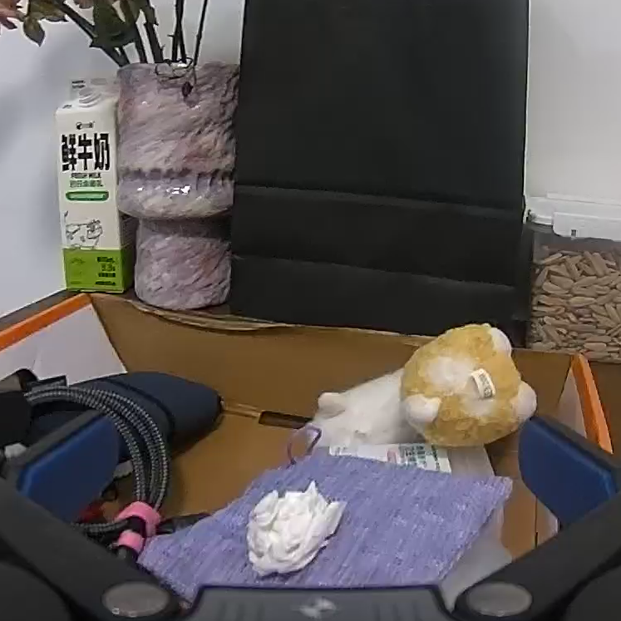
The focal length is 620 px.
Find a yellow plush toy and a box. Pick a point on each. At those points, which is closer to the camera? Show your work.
Yellow plush toy: at (464, 390), depth ≈ 25.5 cm
Box: at (94, 232), depth ≈ 64.0 cm
Depths: 25.5 < 64.0
Closer: yellow plush toy
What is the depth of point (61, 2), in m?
0.54
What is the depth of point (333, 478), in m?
0.25
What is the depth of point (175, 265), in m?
0.60
